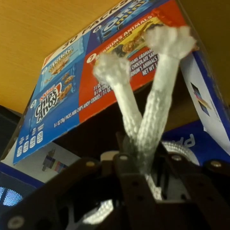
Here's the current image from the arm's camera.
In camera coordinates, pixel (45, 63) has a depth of 41 centimeters.
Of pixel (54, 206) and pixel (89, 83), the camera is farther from pixel (89, 83).
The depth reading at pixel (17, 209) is 9 centimeters.
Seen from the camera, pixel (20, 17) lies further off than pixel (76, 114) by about 16 centimeters.
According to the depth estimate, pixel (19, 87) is 49 centimeters from the camera.
